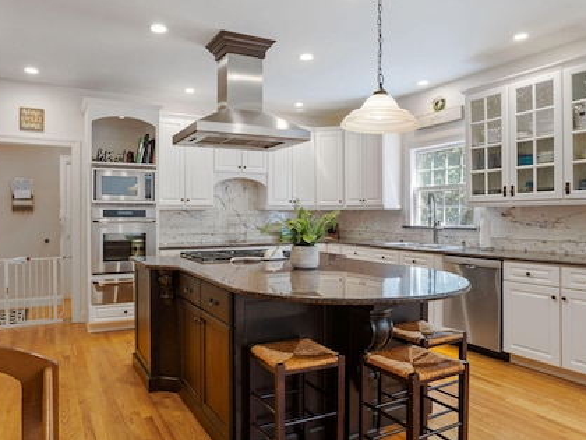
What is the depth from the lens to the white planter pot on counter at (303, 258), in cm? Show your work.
Edge pixels: (290, 257), (320, 257)
Real size parallel to the image plane ≈ 18.6 cm
Size in pixels = 320 − 290 = 30 px
Focal length ≈ 470 px
Distance = focal length × real size ÷ size in pixels = 470 × 18.6 ÷ 30 = 291.4 cm
